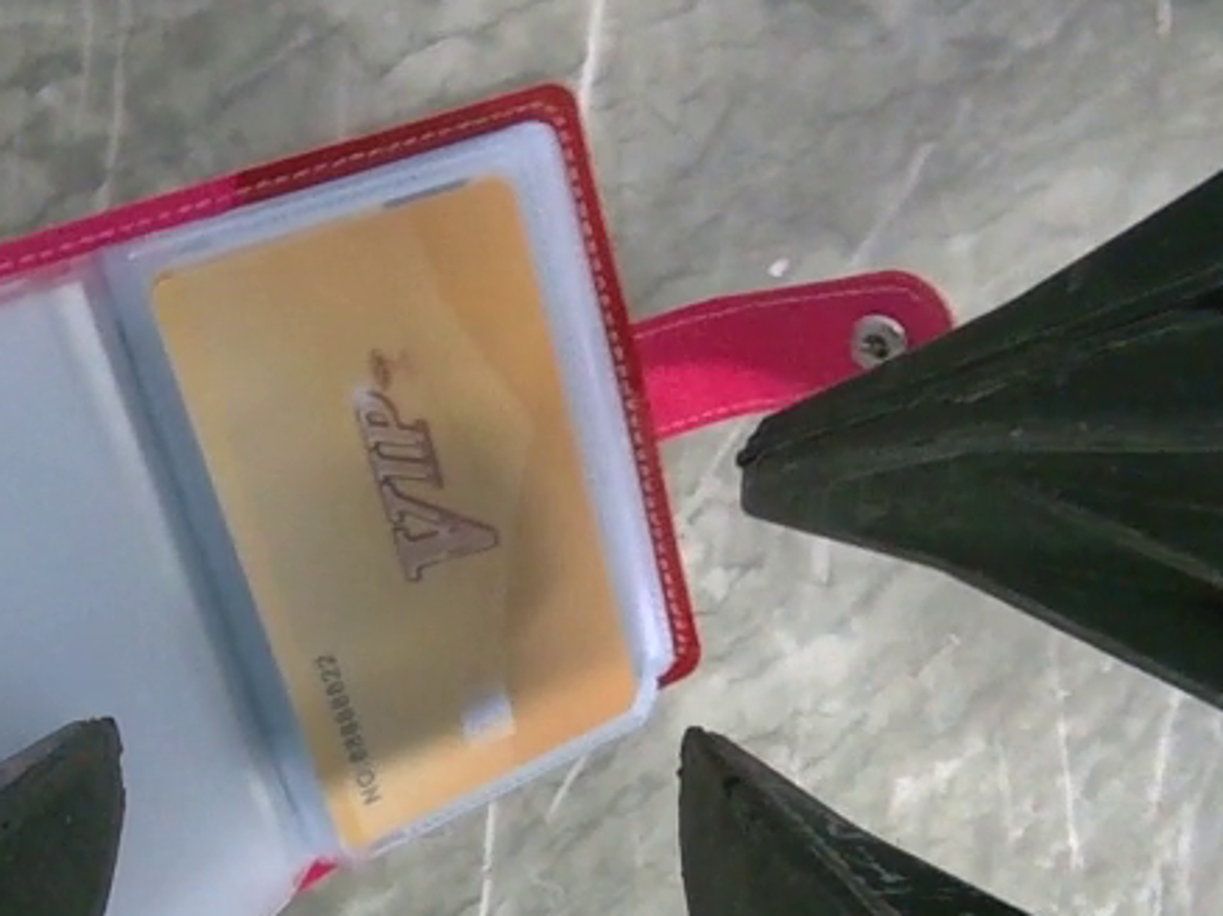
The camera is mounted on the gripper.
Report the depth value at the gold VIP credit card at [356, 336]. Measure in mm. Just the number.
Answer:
164
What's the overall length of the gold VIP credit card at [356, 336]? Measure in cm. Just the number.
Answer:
8.5
